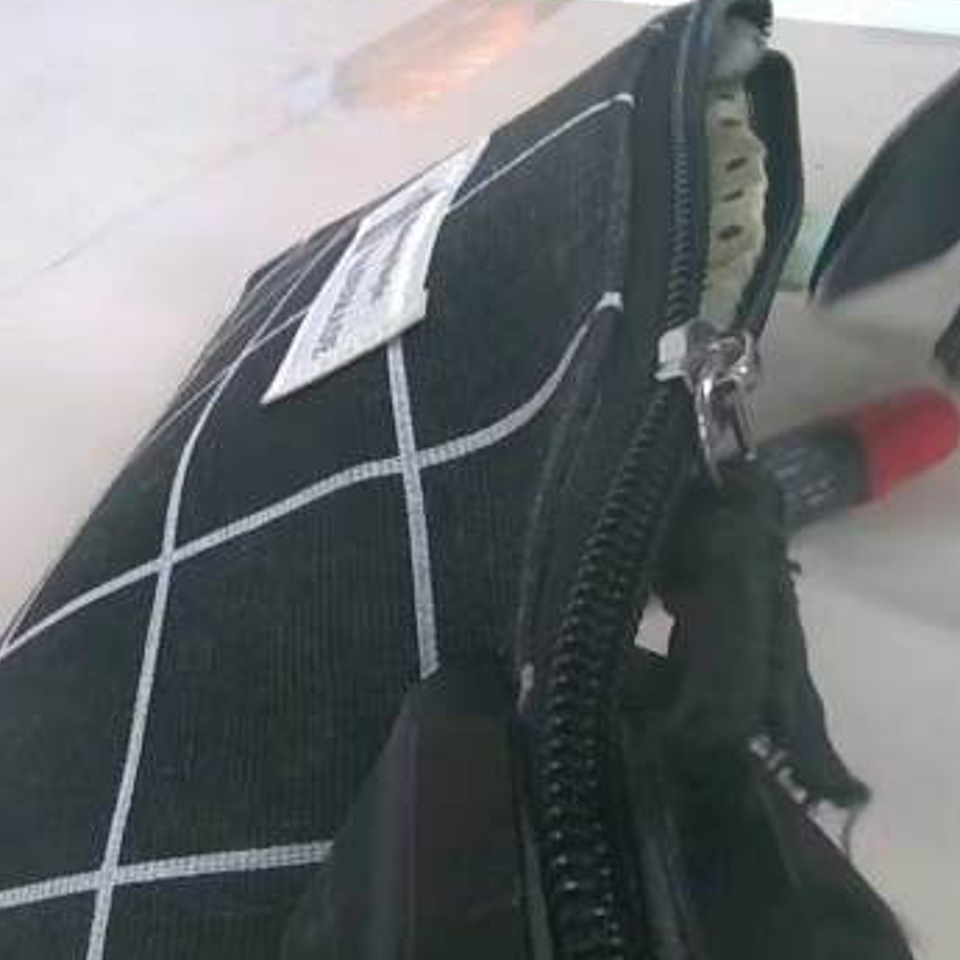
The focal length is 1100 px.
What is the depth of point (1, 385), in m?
0.293
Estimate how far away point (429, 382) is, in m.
0.132
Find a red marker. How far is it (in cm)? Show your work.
Location: (830, 466)
Edges: (851, 413), (881, 497)
Size in pixels = √((881 − 851)² + (497 − 413)²) = 89 px
Physical size ≈ 1.8 cm
Depth = focal length × physical size / size in pixels = 1100 × 1.8 / 89 = 22.2 cm
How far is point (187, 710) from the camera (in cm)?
12.5
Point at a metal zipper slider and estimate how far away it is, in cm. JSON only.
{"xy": [719, 363], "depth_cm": 9.3}
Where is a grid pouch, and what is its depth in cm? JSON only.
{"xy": [429, 457], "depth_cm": 12.5}
